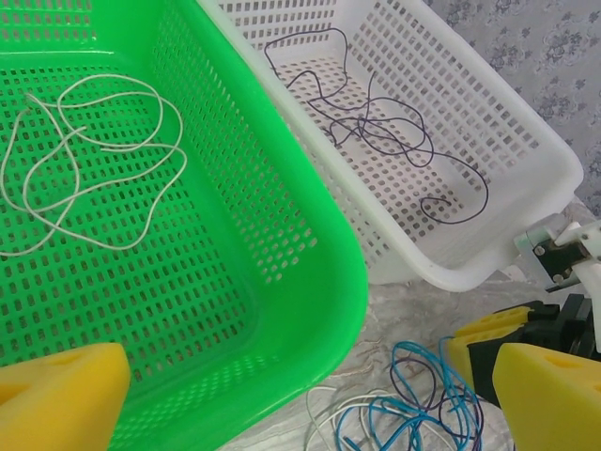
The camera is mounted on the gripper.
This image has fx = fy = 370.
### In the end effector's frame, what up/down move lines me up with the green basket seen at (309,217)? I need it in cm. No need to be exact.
2 cm down

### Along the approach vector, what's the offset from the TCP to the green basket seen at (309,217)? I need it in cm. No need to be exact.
14 cm

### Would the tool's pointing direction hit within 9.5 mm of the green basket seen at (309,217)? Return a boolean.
false

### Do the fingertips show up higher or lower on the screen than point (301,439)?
higher

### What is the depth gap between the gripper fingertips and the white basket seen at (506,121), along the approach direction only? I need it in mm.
324 mm

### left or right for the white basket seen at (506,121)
right

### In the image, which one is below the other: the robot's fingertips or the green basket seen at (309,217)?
the robot's fingertips

